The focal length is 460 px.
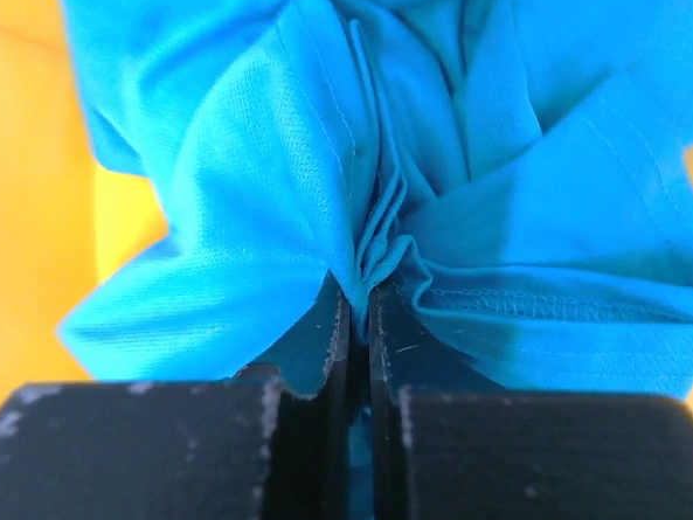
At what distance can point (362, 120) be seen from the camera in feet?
0.458

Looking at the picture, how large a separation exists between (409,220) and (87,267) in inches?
5.96

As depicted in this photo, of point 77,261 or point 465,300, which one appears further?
point 77,261

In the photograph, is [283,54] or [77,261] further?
[77,261]

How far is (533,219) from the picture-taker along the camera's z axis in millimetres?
147

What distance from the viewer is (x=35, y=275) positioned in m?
0.190

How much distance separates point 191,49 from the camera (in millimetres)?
155

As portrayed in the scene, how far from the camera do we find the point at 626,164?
144mm

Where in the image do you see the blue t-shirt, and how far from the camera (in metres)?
(367, 163), 0.141 metres

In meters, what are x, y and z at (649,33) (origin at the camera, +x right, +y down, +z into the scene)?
(0.104, -0.078, 0.147)

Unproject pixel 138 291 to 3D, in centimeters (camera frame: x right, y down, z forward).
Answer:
(-6.9, 1.0, 14.7)

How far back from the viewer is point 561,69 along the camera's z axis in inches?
5.90

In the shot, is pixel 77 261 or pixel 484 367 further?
pixel 77 261

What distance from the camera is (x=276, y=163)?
13.3 centimetres

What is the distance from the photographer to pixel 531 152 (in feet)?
0.475

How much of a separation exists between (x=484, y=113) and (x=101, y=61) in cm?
14.1

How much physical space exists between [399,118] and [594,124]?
6.5cm

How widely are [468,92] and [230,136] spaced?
0.082 metres
